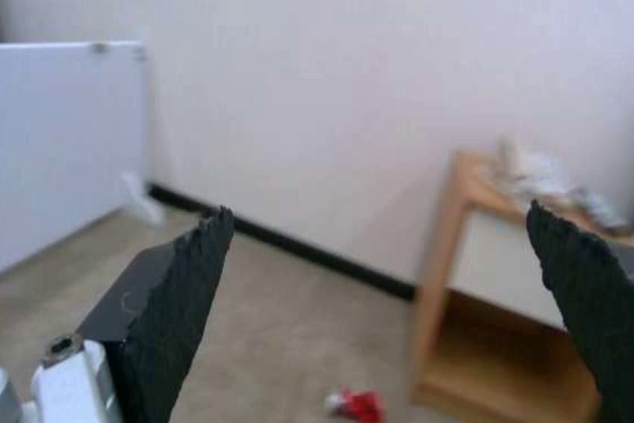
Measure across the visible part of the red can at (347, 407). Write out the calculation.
Real span: about 13.5 cm
Endpoints: (325, 406), (382, 410)
Apparent span = sqrt((382 - 325)^2 + (410 - 406)^2) = 57 px
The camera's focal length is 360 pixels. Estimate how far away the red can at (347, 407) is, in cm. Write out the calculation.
Distance from the camera = focal length * real span / apparent span = 360 * 13.5 / 57 = 85.3 cm
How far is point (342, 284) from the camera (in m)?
1.229
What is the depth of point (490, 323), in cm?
113.5
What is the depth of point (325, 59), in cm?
105.4
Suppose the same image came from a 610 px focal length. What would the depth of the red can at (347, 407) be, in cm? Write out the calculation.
Distance from the camera = focal length * real span / apparent span = 610 * 13.5 / 57 = 144.5 cm
